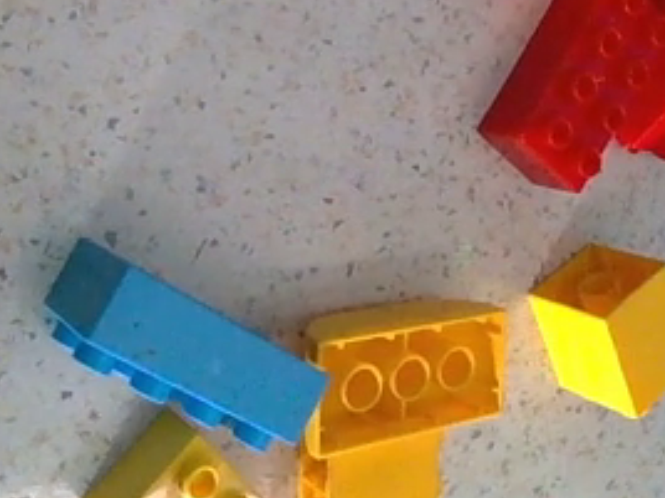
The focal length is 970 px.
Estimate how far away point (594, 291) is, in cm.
29.8
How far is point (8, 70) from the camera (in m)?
0.224
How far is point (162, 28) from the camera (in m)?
0.241
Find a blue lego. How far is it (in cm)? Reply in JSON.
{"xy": [120, 320], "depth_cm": 20.9}
